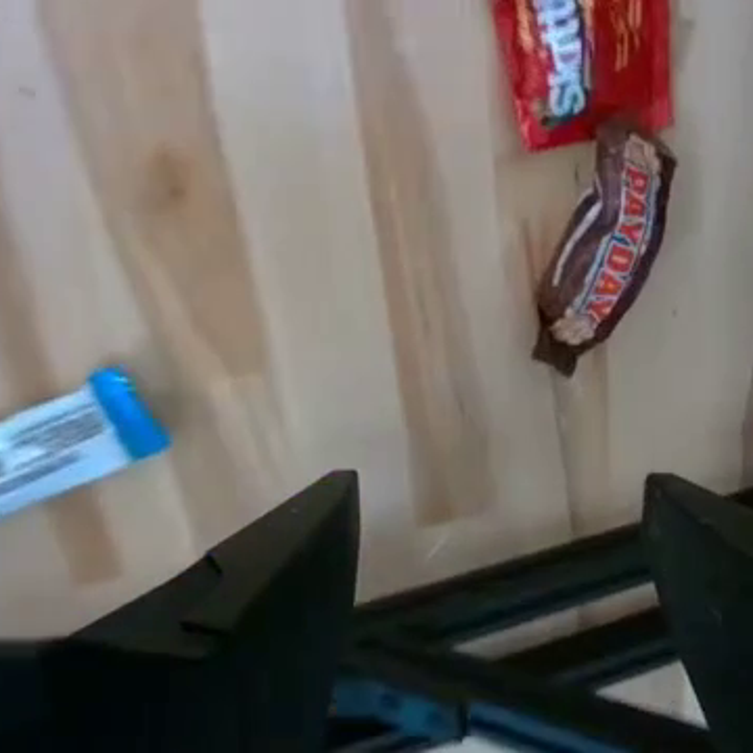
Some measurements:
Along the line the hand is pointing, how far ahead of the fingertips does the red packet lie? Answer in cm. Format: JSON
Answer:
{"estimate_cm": 16}
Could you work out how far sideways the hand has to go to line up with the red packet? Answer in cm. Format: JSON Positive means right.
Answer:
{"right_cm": 4}
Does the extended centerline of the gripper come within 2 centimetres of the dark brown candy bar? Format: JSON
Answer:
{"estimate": false}
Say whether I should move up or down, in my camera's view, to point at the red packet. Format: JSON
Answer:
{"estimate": "up"}
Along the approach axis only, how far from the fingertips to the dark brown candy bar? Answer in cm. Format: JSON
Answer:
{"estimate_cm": 14}
